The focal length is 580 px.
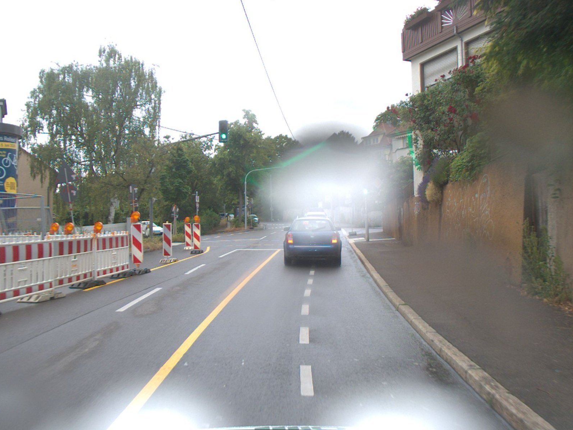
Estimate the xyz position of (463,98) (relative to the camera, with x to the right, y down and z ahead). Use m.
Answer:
(5.98, -3.76, 19.72)

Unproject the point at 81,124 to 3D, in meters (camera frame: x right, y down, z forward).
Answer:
(-12.94, -5.40, 36.04)

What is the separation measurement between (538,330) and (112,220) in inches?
1260

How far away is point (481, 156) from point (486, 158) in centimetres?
20

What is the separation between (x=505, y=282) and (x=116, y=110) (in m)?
28.3

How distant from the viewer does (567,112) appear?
806cm

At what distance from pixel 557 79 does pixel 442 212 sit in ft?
30.6

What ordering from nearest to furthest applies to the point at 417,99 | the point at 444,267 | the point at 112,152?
the point at 444,267 → the point at 417,99 → the point at 112,152

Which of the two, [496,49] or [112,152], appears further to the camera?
[112,152]

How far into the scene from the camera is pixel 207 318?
8.60 metres

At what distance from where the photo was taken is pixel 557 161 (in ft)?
29.6

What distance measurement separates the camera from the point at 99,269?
48.7 feet

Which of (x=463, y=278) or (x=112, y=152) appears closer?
(x=463, y=278)

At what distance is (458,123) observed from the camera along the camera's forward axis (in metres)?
20.0

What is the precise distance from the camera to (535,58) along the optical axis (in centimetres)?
646

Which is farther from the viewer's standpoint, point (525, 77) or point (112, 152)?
point (112, 152)

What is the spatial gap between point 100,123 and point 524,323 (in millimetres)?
30113

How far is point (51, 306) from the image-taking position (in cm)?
1022

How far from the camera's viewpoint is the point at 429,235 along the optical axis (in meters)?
20.3

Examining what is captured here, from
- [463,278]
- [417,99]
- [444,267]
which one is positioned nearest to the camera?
[463,278]

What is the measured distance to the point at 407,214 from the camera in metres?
24.8

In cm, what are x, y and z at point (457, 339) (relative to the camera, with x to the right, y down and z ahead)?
(201, 139, 686)

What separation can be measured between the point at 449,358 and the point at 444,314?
2215mm
